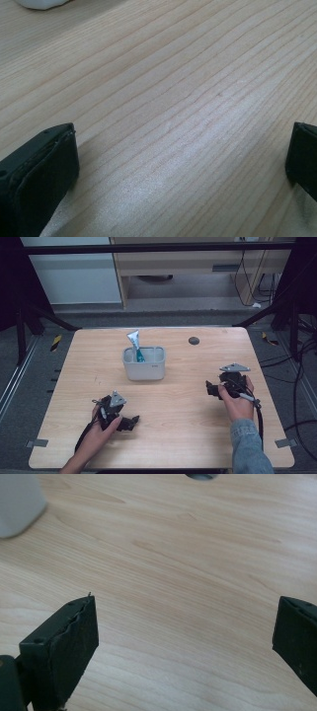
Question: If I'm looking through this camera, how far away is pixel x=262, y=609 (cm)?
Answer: 18.5 centimeters

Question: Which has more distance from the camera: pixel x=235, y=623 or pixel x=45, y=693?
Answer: pixel x=235, y=623

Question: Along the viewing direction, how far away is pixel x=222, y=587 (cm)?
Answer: 19.6 centimeters

